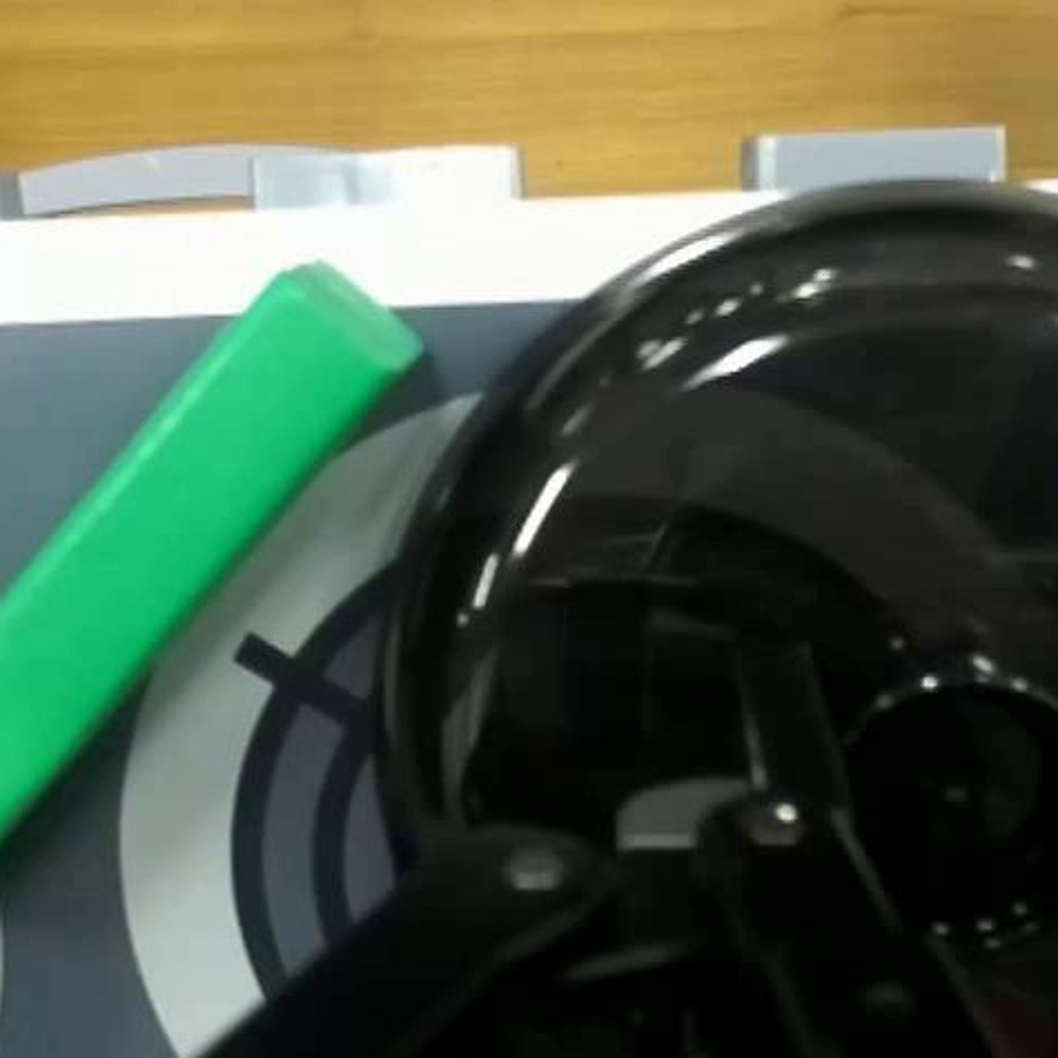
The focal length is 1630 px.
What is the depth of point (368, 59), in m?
0.677
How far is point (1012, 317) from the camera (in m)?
0.175
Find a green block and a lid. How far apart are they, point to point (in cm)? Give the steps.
Green block: pixel (299, 366), depth ≈ 16.4 cm
Lid: pixel (923, 433), depth ≈ 17.6 cm
Difference across the image ≈ 6.5 cm
Depth difference = 17.6 − 16.4 = 1.2 cm
Total distance = √(difference across the image² + depth difference²) = √(6.5² + 1.2²) = 6.6 cm
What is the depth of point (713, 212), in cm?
18.4
